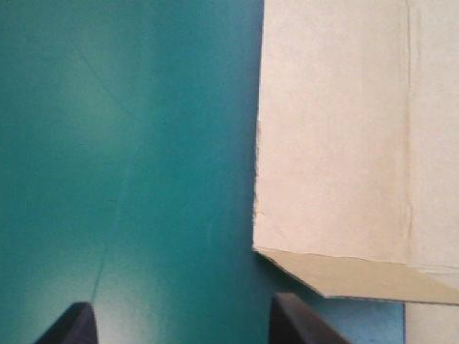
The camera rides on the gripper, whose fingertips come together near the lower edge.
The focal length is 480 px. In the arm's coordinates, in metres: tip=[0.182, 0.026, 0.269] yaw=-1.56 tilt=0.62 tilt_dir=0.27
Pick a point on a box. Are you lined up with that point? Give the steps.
Box: pixel (334, 145)
Where the gripper would land if it went straight down: (239, 324)
Gap right in the image ≈ 0.071 m
Gap up in the image ≈ 0.117 m
Image right, in the arm's axes = (cos(yaw), sin(yaw)) = (cos(-1.56), sin(-1.56)) = (0.011, -1.000)
Image up, in the arm's axes = (-sin(yaw), cos(yaw)) = (1.000, 0.011)
Move = gap right × image right + gap up × image up = 0.071 × (0.011, -1.000) + 0.117 × (1.000, 0.011) = (0.118, -0.070) m
Goal = tip + move = (0.182, 0.026) + (0.118, -0.070) = (0.300, -0.044) m
Length of the move = √(0.118² + (-0.070)²) = 0.137 m
Lined up (within 0.02 m)? 0.137 ≥ 0.02, so no
